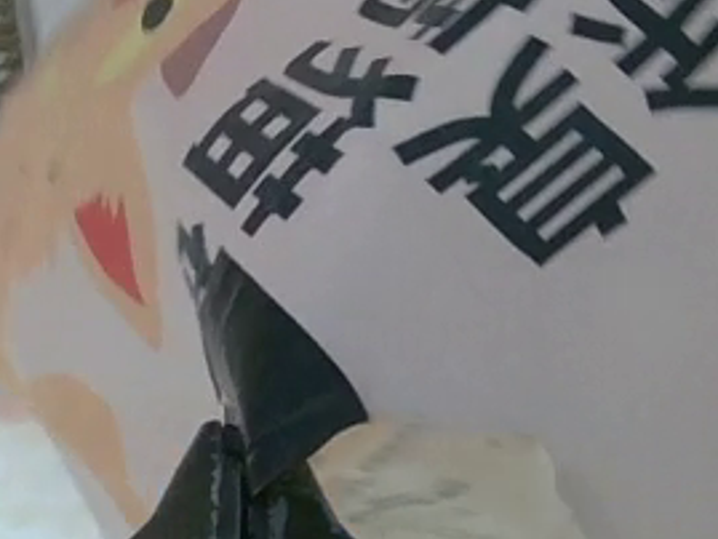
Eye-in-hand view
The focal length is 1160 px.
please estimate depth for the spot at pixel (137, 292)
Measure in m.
0.158 m, roughly.
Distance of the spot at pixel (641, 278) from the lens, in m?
About 0.125 m.
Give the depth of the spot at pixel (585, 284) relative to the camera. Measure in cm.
Maybe 12.6 cm.
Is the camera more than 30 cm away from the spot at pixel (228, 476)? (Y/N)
N
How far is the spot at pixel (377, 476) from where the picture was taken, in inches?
4.9 in from the camera.
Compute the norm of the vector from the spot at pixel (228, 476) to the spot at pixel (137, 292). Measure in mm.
Somewhere around 42 mm.
